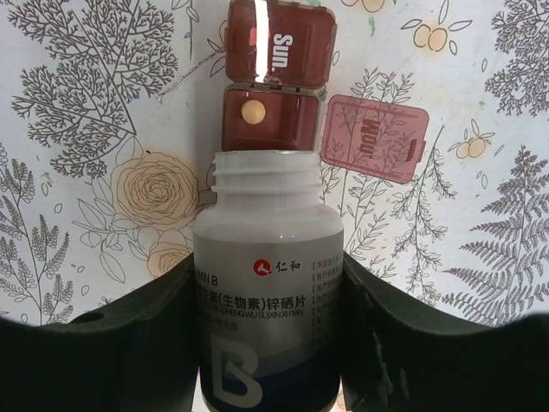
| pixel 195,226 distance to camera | 10.6 cm. |
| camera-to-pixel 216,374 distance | 10.2 cm. |
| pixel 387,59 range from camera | 15.3 cm. |
